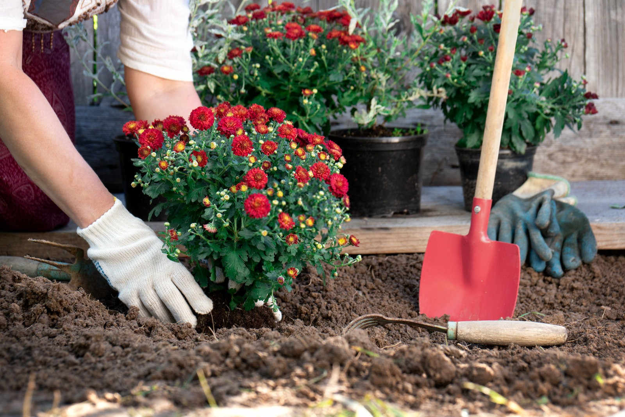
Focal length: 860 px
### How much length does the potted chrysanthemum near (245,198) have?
0.330 metres

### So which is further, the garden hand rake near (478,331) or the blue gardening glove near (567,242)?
The blue gardening glove

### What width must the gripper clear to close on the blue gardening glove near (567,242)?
0.119 metres

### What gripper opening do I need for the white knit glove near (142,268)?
0.097 metres

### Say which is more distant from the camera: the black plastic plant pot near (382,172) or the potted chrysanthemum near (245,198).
The black plastic plant pot

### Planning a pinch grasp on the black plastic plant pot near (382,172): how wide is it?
0.190 metres

